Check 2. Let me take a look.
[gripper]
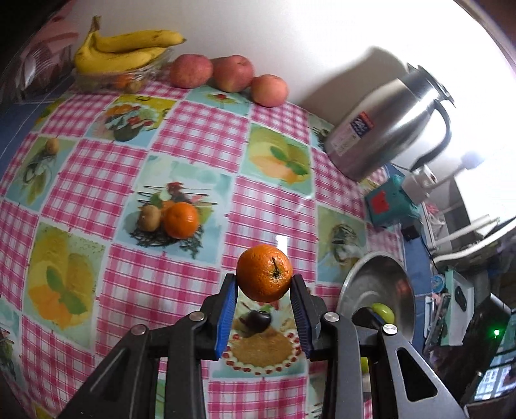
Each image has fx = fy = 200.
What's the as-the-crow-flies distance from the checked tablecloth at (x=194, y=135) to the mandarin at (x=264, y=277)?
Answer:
9.0 in
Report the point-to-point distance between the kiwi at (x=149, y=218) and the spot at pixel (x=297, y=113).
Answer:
14.2 in
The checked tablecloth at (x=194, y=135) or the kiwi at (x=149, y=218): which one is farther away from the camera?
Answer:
The checked tablecloth
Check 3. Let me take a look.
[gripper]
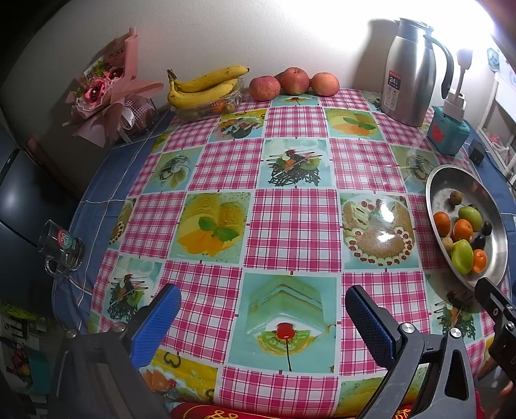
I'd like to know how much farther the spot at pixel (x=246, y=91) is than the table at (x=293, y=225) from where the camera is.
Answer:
8.0 in
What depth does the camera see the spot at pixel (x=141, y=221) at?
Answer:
12.5 in
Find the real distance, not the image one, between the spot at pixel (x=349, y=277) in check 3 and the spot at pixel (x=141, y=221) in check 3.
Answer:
13.8 in
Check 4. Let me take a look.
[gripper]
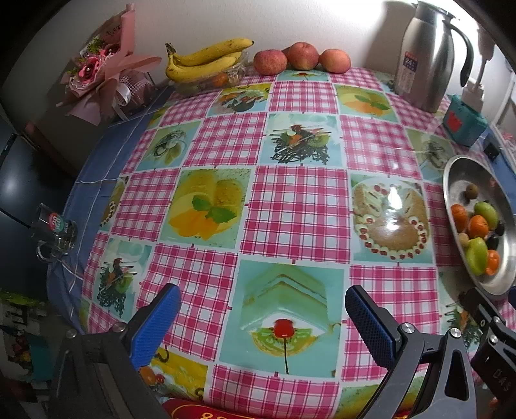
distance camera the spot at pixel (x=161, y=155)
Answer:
12.4 in
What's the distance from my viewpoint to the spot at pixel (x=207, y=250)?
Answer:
8.9 in
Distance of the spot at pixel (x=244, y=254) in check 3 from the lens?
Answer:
10.0 in
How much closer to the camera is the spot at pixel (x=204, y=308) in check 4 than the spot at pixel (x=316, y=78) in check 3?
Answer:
7.0 in
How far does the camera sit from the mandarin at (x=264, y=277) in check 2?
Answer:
4.2 in
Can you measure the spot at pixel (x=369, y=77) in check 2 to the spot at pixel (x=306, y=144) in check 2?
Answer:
9.1 in
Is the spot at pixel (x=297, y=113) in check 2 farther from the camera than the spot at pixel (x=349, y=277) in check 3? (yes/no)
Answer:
Yes
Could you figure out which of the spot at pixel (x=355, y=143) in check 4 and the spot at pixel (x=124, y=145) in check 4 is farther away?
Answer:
The spot at pixel (x=124, y=145) in check 4
